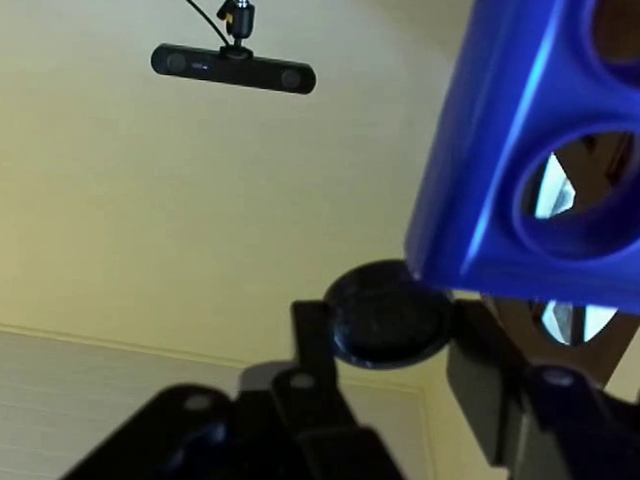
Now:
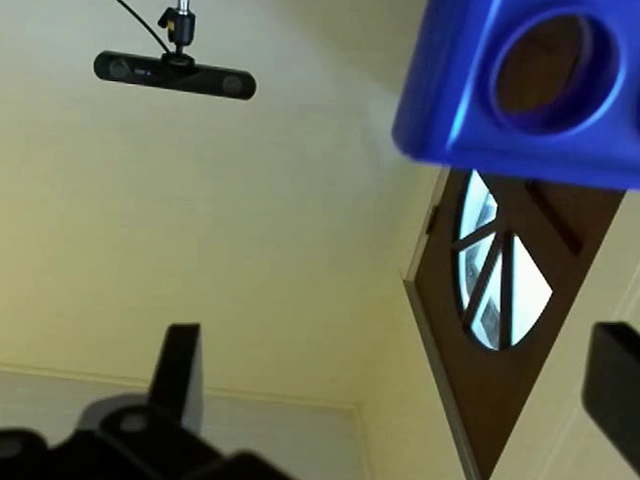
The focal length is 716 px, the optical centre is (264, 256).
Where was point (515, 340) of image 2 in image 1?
[588, 336]
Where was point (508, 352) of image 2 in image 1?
[580, 349]
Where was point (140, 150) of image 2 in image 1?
[206, 131]
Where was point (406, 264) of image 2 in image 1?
hidden
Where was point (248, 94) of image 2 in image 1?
[307, 88]
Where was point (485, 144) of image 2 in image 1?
[508, 263]
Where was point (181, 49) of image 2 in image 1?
[240, 41]
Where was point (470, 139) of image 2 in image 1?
[490, 258]
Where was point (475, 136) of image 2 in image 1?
[495, 256]
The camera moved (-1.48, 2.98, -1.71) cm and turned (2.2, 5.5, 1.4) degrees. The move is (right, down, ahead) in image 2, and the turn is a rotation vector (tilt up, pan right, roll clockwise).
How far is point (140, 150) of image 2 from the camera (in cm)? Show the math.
Match in image 1: (206, 131)
Lens distortion: small
Without the rotation = (206, 131) rotated by (-2.2, -5.5, -1.4) degrees = (134, 160)
Disparity in y = 160 − 150 = 10 px
Pixels from centre = 160 − 256 = -96 px
Depth = (focal length × move down − pixels from centre × move ahead) / disparity = (716 × 2.98 − (-96) × (-1.71)) / 10 = (2133.68 − 164.16) / 10 = 1969.52 / 10 = 197.0 cm
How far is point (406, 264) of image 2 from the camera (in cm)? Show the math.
Match in image 1: hidden, so can't triangulate
Depth by eye ≈ 217.2 cm
